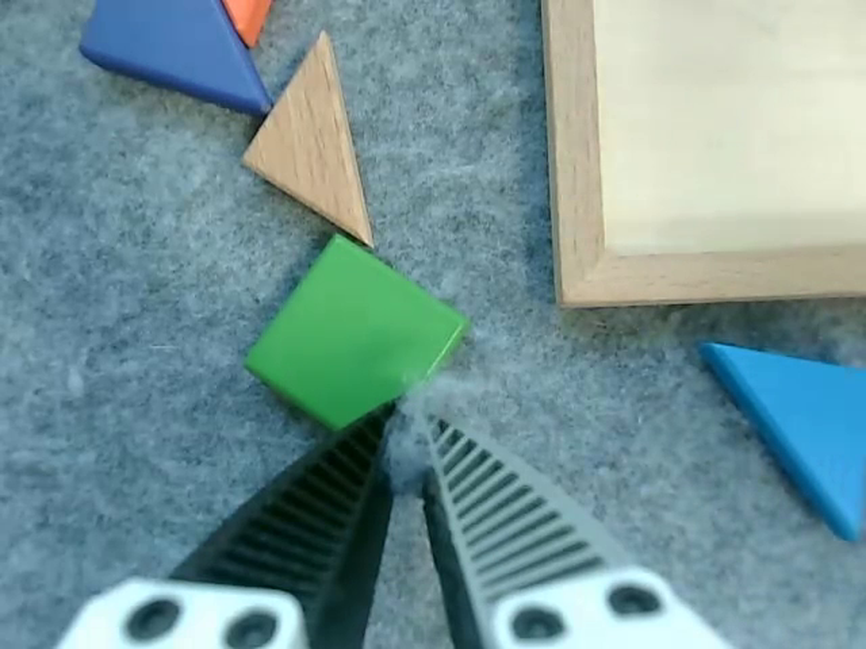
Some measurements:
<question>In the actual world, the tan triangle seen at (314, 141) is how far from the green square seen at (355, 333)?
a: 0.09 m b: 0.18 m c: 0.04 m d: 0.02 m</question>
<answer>c: 0.04 m</answer>
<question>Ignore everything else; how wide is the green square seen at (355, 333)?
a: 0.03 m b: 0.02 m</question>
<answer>a: 0.03 m</answer>
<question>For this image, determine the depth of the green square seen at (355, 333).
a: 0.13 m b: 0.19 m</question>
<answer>a: 0.13 m</answer>
